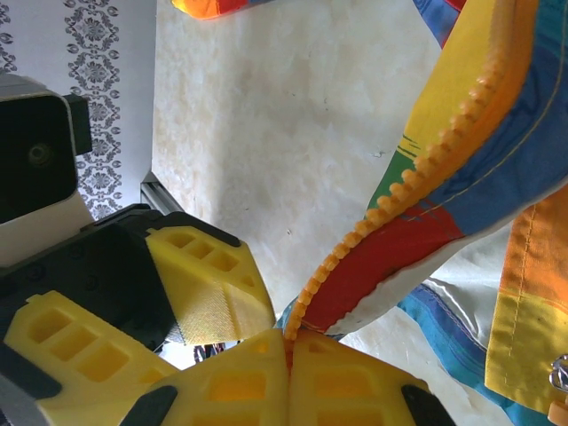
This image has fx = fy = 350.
### the depth at point column 322, row 202, in meters?
0.249 meters

### What distance is point column 493, row 285 from the camera at, in meters?
0.158 meters

### Of the two, point column 356, row 216 and point column 11, row 287, which one is farther back?
point column 356, row 216

### So how far away from us is point column 9, row 340 in this picture, in meters?
0.099 meters

### Depth order question: does point column 507, row 177 come after point column 440, row 280 going away from the camera? Write 1 for yes and 0 for no.
0

